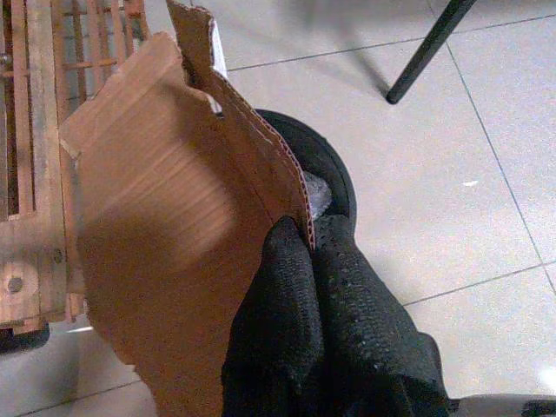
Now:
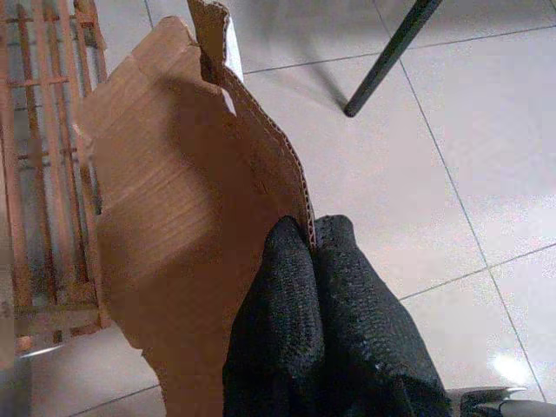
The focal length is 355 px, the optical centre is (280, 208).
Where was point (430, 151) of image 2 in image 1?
[478, 140]
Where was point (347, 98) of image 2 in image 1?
[389, 85]
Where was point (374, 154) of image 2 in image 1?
[418, 142]
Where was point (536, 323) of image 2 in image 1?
out of view
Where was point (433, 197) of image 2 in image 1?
[481, 188]
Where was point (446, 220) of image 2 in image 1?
[495, 212]
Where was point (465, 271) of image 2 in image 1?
[516, 267]
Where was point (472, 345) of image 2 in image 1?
[523, 346]
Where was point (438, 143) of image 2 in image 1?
[487, 132]
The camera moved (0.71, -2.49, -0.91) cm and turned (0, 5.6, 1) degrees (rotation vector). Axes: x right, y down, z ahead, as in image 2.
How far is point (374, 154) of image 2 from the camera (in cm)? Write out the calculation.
In image 1: (418, 142)
Lens distortion: small
With the camera's turn undone = (418, 142) rotated by (0, -5.6, -1) degrees = (378, 142)
Disparity in y = 142 - 154 = -12 px
Pixels from centre = 142 - 208 = -66 px
Depth = (focal length * move down - pixels from centre * move ahead) / disparity = (355 * (-2.49) - (-66) * (-0.91)) / (-12) = (-883.95 - 60.06) / (-12) = -944.01 / (-12) = 78.7 cm
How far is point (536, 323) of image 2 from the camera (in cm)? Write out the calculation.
In image 1: out of view, so can't triangulate
Estimated depth: about 76.4 cm
